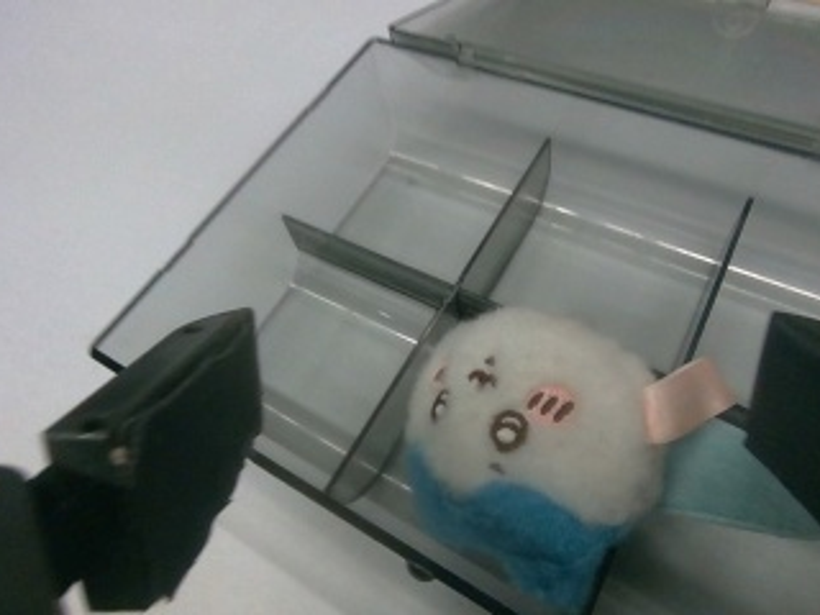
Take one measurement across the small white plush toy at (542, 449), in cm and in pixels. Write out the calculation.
True size ≈ 5.7 cm
Edges: (418, 374), (644, 511)
Apparent size = √((644 - 418)² + (511 - 374)²) = 264 px
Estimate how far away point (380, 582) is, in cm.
13.6
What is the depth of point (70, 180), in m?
0.226
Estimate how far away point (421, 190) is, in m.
0.197
